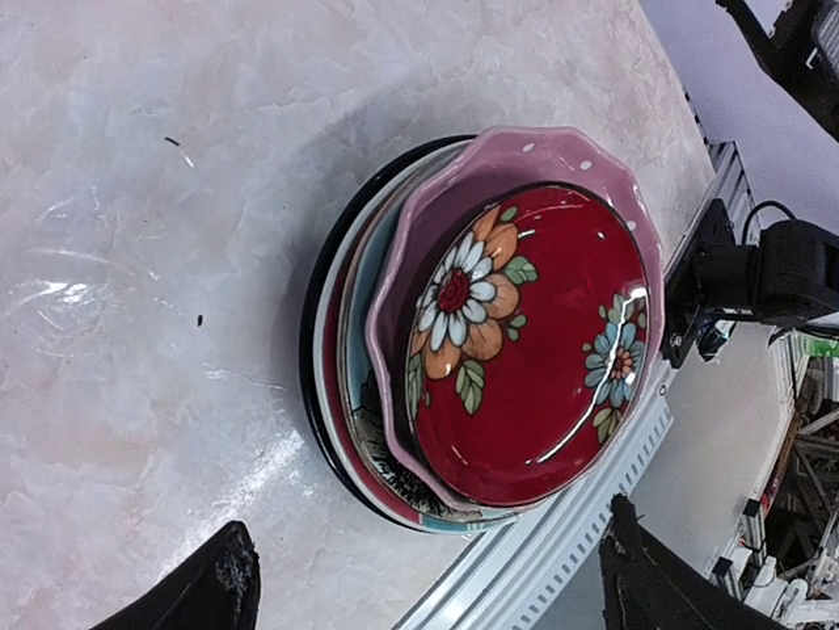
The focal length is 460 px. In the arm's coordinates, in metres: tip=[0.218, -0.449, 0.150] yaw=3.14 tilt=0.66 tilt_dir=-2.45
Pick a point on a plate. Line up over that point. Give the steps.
Plate: pixel (528, 337)
Going straight down, the gripper lands at: (277, 410)
Gap right in the image ~ 0.108 m
Gap up in the image ~ 0.031 m
Image right, in the arm's axes = (cos(yaw), sin(yaw)) = (cos(3.14), sin(3.14)) = (-1.000, 0.002)
Image up, in the arm's axes = (-sin(yaw), cos(yaw)) = (-0.002, -1.000)
Move = gap right * image right + gap up * image up = 0.108 * (-1.000, 0.002) + 0.031 * (-0.002, -1.000) = (-0.108, -0.031) m
New position = tip + move = (0.218, -0.449) + (-0.108, -0.031) = (0.110, -0.480) m
Length of the move = sqrt((-0.108)**2 + (-0.031)**2) = 0.112 m
Lined up to begin with (within 0.02 m)? 0.112 >= 0.02, so no
